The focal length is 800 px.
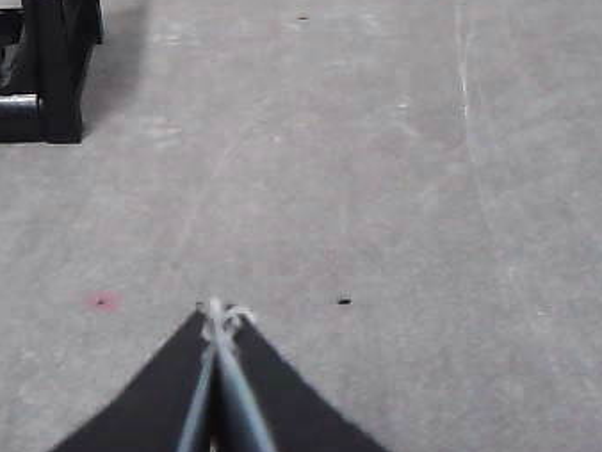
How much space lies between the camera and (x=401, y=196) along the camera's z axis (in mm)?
347

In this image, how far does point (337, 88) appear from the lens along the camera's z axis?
1.376 ft

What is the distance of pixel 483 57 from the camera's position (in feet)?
1.465

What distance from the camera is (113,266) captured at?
0.307 metres

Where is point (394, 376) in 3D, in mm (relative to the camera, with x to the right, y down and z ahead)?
(30, 49, 272)

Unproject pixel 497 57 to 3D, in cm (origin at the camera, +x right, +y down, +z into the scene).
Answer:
(10.7, -9.2, 44.7)

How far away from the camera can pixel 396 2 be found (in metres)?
0.503

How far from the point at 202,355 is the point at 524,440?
172 millimetres

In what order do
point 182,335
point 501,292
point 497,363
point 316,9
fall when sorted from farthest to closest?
point 316,9, point 501,292, point 497,363, point 182,335

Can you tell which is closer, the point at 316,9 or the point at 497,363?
the point at 497,363

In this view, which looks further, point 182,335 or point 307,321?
point 307,321

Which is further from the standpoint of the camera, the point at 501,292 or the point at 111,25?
the point at 111,25

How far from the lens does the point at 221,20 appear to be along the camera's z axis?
48.2 cm

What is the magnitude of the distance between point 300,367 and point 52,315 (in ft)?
0.299

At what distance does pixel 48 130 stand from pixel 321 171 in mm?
131

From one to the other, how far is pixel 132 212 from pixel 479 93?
0.192 meters

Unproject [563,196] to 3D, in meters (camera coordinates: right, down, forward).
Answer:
(0.110, -0.013, 0.350)

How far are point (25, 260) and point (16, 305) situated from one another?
0.025 m

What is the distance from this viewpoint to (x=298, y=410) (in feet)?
0.318

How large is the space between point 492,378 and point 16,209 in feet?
0.654

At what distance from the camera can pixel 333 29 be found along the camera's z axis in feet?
1.551

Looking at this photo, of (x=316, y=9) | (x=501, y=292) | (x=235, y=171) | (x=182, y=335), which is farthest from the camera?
(x=316, y=9)

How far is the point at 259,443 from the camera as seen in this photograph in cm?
9.1
